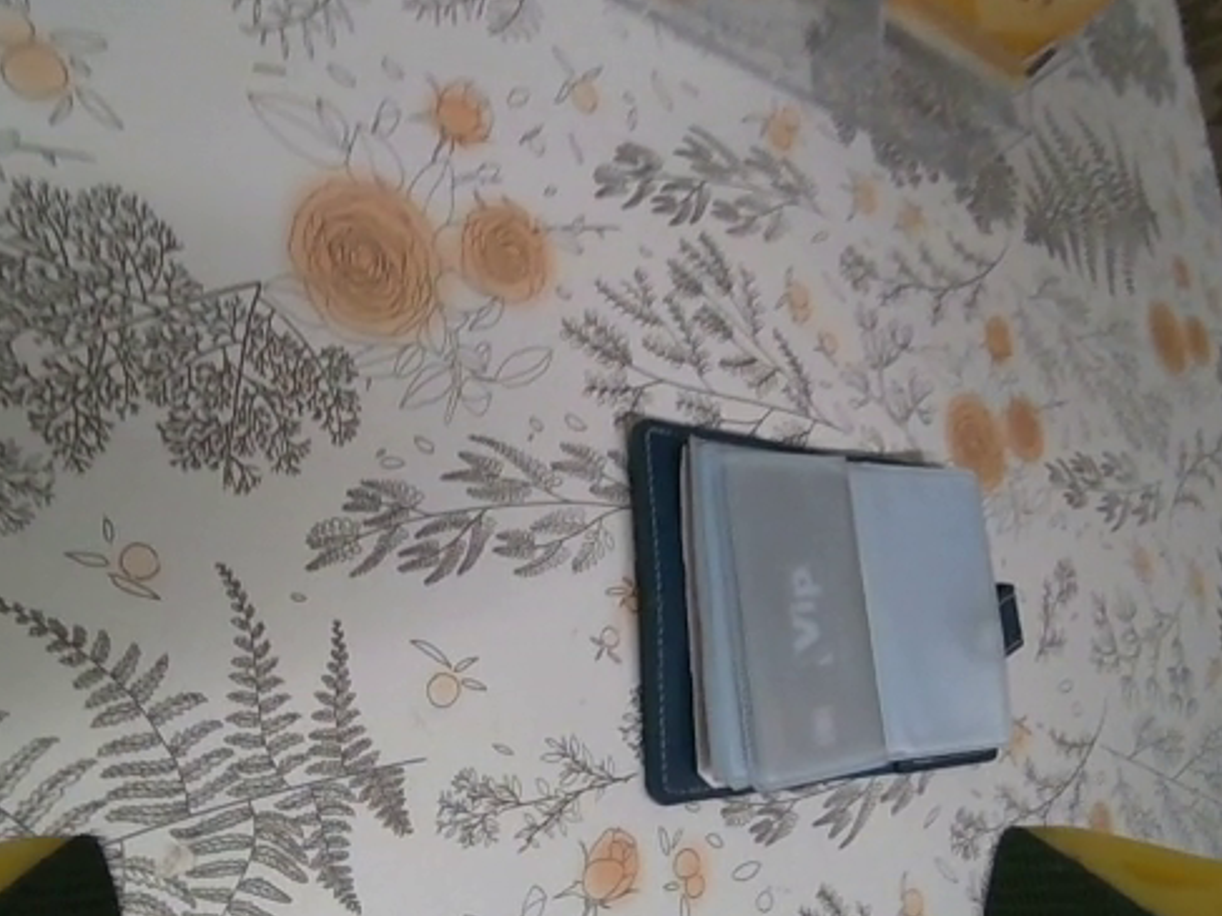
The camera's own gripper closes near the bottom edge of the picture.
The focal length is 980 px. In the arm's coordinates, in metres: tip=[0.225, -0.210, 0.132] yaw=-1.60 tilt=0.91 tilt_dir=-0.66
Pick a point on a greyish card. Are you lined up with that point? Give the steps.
Greyish card: pixel (804, 633)
Where the gripper would land if lowered straight down: (177, 821)
Error right in the picture ~ 0.172 m
Error up in the picture ~ 0.044 m
Picture right, in the arm's axes = (cos(yaw), sin(yaw)) = (cos(-1.60), sin(-1.60)) = (-0.029, -1.000)
Picture up, in the arm's axes = (-sin(yaw), cos(yaw)) = (1.000, -0.029)
Move = error right * picture right + error up * picture up = 0.172 * (-0.029, -1.000) + 0.044 * (1.000, -0.029) = (0.039, -0.173) m
Goal = tip + move = (0.225, -0.210) + (0.039, -0.173) = (0.264, -0.383) m
Distance to move = sqrt(0.039**2 + (-0.173)**2) = 0.177 m
Lined up (within 0.02 m)? 0.177 >= 0.02, so no
